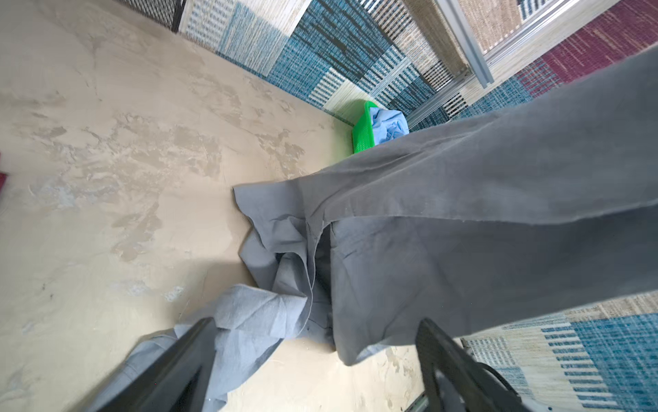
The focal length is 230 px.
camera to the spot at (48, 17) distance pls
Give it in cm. approximately 31 cm
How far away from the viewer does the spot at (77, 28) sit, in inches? approximately 13 in
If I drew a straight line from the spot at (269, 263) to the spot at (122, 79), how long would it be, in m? approximately 0.34 m
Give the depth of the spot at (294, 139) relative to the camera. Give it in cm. approximately 56 cm
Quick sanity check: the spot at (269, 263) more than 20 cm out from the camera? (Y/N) Y
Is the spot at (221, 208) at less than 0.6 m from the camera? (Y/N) Y
